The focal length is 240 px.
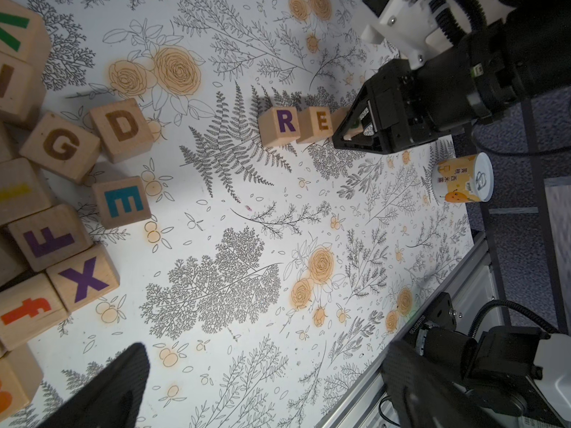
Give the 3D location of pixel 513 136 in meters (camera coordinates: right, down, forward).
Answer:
(0.416, -0.134, 0.491)

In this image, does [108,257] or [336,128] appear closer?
[108,257]

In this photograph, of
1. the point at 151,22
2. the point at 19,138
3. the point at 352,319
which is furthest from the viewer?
the point at 352,319

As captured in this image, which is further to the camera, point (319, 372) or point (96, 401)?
point (319, 372)

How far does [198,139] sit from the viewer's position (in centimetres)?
21.6

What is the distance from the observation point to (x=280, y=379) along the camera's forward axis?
259mm

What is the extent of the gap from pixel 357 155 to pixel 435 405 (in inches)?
12.06

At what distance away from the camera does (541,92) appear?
0.170 meters

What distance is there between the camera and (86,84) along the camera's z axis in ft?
0.551

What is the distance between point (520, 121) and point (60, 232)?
66.9 cm

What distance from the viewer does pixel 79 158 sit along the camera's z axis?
0.467ft

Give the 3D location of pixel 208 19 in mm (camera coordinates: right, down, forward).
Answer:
(-74, -172, 225)

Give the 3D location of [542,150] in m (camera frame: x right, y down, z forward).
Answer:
(0.445, -0.104, 0.470)

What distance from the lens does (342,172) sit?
32.5 cm

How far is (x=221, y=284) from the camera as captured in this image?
22.4cm

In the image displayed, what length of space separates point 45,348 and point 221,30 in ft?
0.926

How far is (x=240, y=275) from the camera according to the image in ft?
0.774

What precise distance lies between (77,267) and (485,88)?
11.45 inches

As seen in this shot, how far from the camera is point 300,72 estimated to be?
290 millimetres

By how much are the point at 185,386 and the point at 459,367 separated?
0.348 metres

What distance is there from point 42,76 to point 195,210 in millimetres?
136

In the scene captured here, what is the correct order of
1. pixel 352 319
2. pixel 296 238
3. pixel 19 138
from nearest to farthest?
pixel 19 138, pixel 296 238, pixel 352 319
